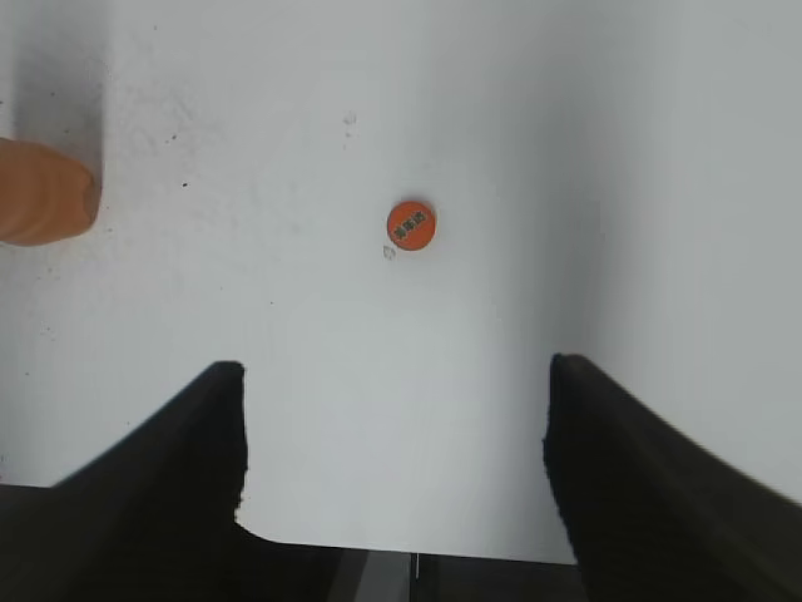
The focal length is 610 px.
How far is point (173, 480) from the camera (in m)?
0.086
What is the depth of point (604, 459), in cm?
9.2
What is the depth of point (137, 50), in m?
0.382
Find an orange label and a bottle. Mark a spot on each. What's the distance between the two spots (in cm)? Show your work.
Orange label: at (410, 222), depth: about 36.3 cm
Bottle: at (48, 191), depth: about 34.0 cm
Difference across the image: about 20.0 cm
Depth difference = 36.3 - 34.0 = 2.3 cm
Straight-line distance = sqrt(difference across the image^2 + depth difference^2) = sqrt(20.0^2 + 2.3^2) = 20.1 cm
